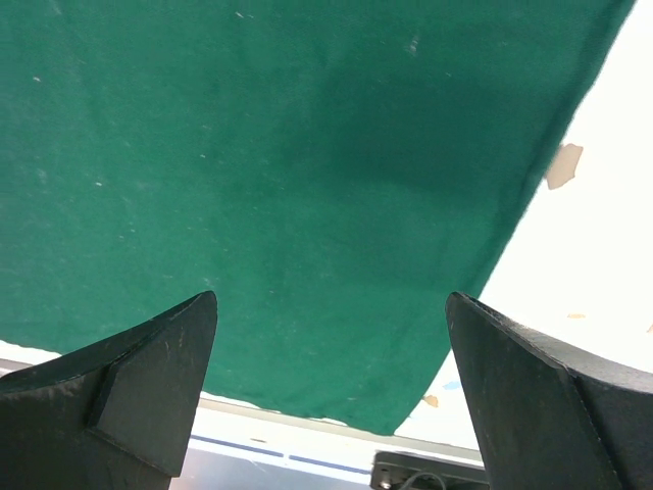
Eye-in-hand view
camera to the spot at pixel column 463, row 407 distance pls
Approximately 0.281 m.
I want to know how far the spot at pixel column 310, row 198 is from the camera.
Approximately 0.178 m.
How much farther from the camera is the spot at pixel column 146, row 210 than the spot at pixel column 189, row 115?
Approximately 0.038 m.
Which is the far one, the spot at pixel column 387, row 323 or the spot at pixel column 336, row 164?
The spot at pixel column 387, row 323.
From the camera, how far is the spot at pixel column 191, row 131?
Approximately 0.165 m.
